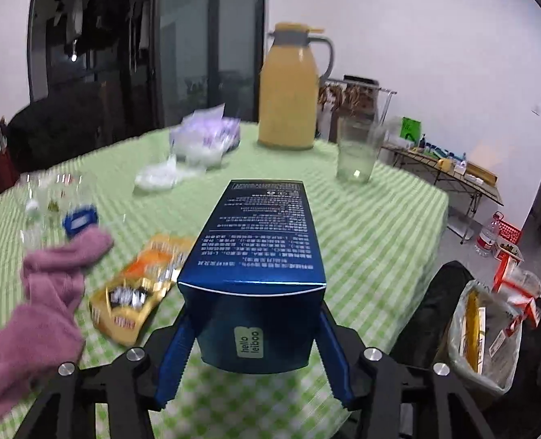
camera to the spot at pixel column 88, row 284 distance pls
(Unit: centimetres) Leave out the unit. 18.4
What distance is the spot at pixel column 153, row 307 from the camera at? (Unit: centimetres) Leave out the unit. 17.0
Is the spot at pixel column 205, row 99 or the spot at pixel column 187, row 434 the nearer one? spot at pixel column 187, row 434
Figure out the depth difference between the spot at pixel column 456, row 244 and the closer spot at pixel column 151, row 378
(Unit: centimetres) Leave out the unit. 149.4
What's the spatial distance between the spot at pixel column 153, row 307 and the spot at pixel column 333, row 140? (Unit: centimetres) Leave out the unit. 239.9
The spot at pixel column 88, row 284 is how far from the spot at pixel column 151, row 378? (Unit: centimetres) Leave out the unit. 18.5
